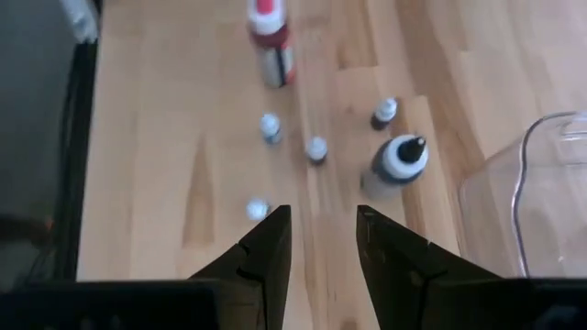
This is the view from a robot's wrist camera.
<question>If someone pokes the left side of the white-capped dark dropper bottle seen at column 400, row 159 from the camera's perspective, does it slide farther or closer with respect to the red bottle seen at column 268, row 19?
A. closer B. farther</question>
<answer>B. farther</answer>
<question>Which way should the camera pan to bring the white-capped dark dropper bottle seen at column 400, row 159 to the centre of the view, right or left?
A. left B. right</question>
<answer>B. right</answer>
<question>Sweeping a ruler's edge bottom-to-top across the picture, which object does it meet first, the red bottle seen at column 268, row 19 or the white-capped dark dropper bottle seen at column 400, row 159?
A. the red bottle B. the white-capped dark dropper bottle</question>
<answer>B. the white-capped dark dropper bottle</answer>
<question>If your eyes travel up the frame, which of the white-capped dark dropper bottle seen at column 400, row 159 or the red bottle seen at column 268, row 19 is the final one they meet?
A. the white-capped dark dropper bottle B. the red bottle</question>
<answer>B. the red bottle</answer>
